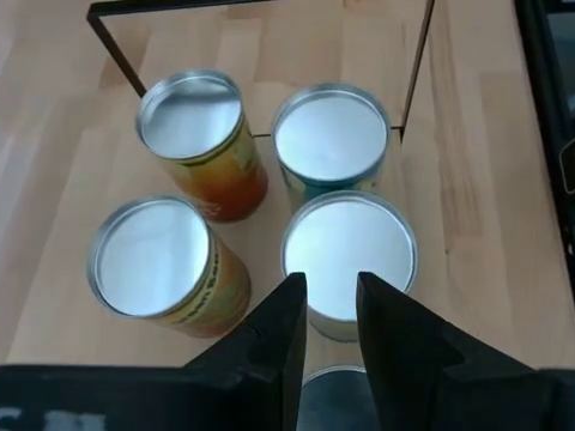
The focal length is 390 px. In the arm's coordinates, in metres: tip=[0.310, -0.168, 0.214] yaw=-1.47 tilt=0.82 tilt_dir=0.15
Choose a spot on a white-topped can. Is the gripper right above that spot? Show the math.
White-topped can: pixel (331, 135)
Where the gripper would land: (323, 363)
Error right in the image ~ 0.008 m
Error up in the image ~ 0.111 m
Image right, in the arm's axes = (cos(yaw), sin(yaw)) = (cos(-1.47), sin(-1.47)) = (0.101, -0.995)
Image up, in the arm's axes = (-sin(yaw), cos(yaw)) = (0.995, 0.101)
Move = error right * image right + error up * image up = 0.008 * (0.101, -0.995) + 0.111 * (0.995, 0.101) = (0.111, 0.003) m
New position = tip + move = (0.310, -0.168) + (0.111, 0.003) = (0.421, -0.165) m
Length of the move = sqrt(0.111**2 + 0.003**2) = 0.111 m
Lined up (within 0.02 m)? 0.111 >= 0.02, so no
